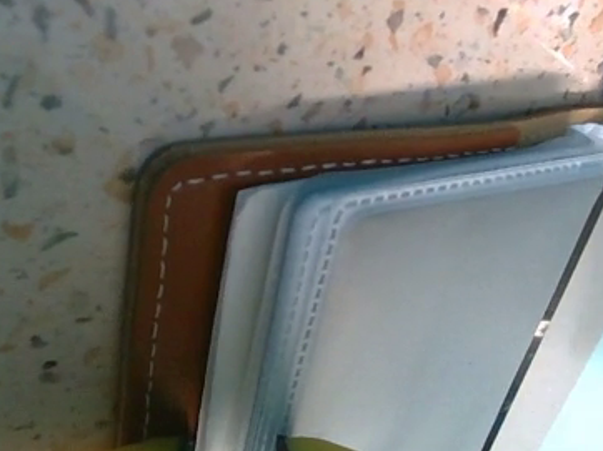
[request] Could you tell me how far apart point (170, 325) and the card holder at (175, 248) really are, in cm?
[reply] 1.1 centimetres
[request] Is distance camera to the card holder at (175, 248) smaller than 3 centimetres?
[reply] No
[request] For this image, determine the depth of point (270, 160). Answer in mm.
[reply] 73 millimetres
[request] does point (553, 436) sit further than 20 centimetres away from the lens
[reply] No
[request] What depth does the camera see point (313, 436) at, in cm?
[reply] 9.3 centimetres
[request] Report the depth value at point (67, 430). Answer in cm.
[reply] 7.9 centimetres
